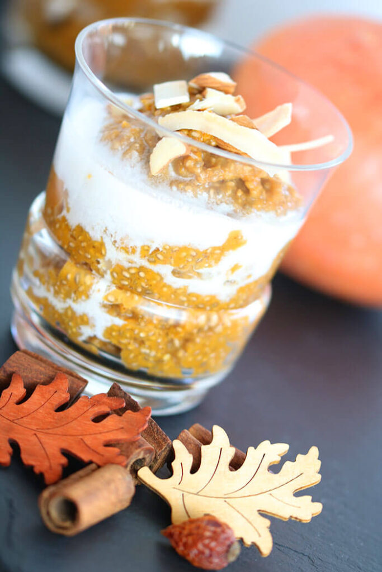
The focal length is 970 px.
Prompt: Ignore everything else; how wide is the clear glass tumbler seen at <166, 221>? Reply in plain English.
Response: 6.8 centimeters, roughly.

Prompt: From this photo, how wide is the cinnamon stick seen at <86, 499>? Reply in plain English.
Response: Maybe 1.3 centimeters.

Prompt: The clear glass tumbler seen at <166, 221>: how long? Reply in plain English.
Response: I'd say 10.2 centimeters.

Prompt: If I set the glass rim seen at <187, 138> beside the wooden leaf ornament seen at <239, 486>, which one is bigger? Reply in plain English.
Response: The glass rim wins.

